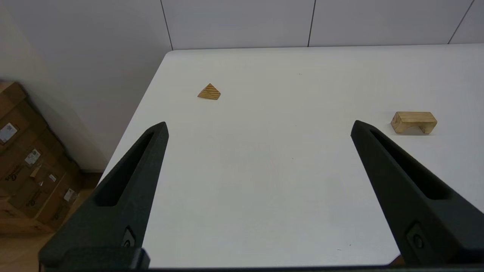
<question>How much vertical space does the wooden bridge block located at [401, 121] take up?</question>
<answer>3.7 cm</answer>
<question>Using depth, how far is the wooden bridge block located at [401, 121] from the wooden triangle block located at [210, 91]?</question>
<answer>38.9 cm</answer>
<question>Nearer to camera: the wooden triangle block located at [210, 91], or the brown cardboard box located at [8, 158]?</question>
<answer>the wooden triangle block</answer>
